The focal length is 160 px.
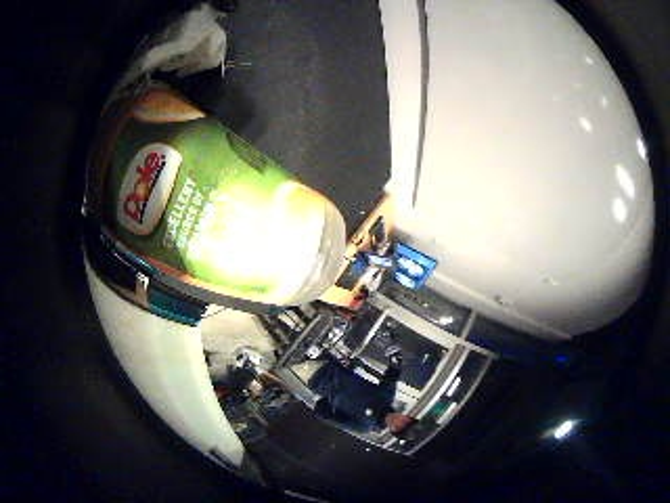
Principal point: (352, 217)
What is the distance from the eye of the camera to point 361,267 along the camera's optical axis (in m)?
1.046

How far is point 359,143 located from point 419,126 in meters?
0.295

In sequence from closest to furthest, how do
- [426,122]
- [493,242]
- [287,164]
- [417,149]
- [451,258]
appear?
[287,164], [426,122], [417,149], [493,242], [451,258]

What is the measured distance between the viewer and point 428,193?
0.882m

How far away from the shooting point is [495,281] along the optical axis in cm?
106.4

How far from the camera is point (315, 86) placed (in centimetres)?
32.4

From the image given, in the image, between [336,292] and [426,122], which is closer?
[426,122]

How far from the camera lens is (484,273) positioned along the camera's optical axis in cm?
109.6

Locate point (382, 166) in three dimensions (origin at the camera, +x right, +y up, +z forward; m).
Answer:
(0.102, 0.211, 0.777)

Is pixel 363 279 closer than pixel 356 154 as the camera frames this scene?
No

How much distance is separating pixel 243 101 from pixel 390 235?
1.336 m

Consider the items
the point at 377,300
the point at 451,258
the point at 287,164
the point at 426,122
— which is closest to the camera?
the point at 287,164

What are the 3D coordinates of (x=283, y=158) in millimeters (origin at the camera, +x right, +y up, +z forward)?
(-183, 118, 339)

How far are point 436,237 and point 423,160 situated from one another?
0.680m

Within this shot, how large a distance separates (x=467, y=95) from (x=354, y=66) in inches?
15.65

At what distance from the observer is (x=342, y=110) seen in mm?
428

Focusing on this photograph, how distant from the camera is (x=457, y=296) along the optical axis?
1695 mm

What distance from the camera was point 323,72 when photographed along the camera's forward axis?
0.320 metres

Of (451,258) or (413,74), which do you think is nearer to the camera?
(413,74)

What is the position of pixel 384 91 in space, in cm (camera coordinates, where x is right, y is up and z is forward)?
(9.2, 48.2, 55.7)

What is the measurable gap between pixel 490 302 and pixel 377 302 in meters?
1.595

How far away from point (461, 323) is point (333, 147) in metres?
3.240

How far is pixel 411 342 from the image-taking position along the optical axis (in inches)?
93.11
